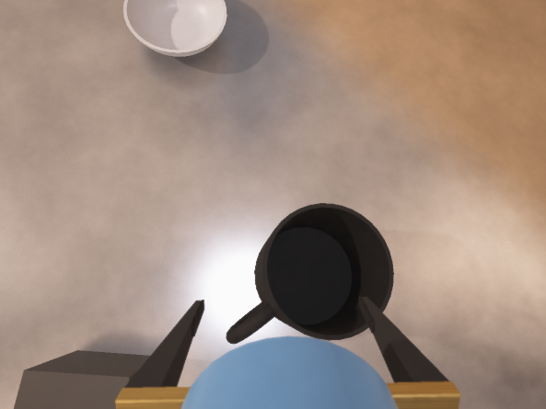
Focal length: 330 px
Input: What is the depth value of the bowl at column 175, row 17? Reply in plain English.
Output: 339 millimeters from the camera.
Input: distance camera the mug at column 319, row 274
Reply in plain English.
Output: Roughly 289 millimeters.
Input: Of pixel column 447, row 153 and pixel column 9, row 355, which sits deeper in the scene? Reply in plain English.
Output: My answer is pixel column 447, row 153.
